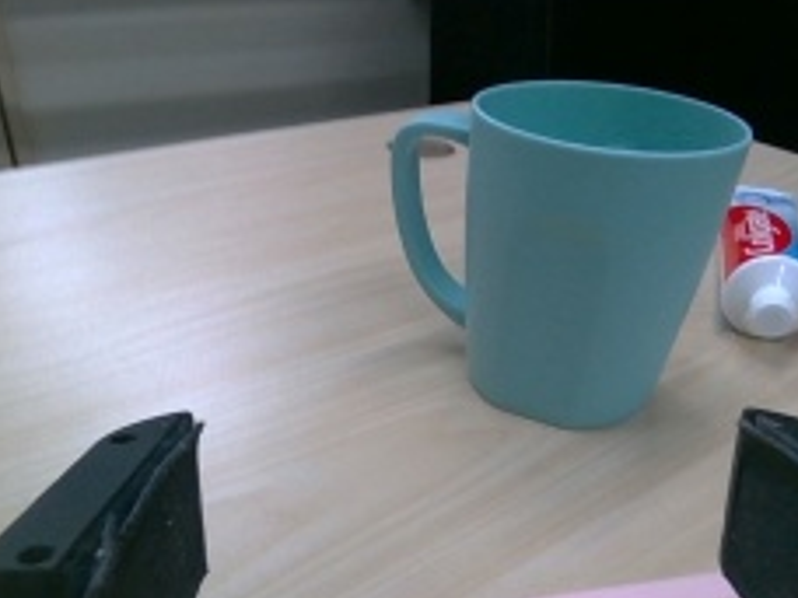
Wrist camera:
> Could you tell me the width of the teal cup, in cm? Use a full sentence.
The span of the teal cup from edge to edge is 11 cm.
> Could you estimate how far the teal cup is from the camera, in cm? Use a full sentence.
The range from the camera to the teal cup is 21 cm.
